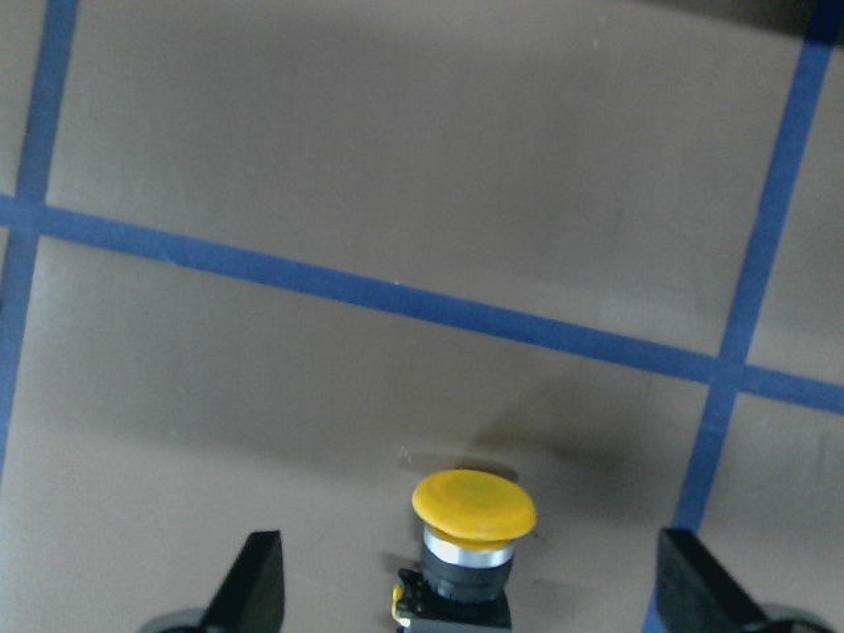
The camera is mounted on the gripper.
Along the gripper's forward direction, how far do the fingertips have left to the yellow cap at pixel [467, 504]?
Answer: 22 millimetres.
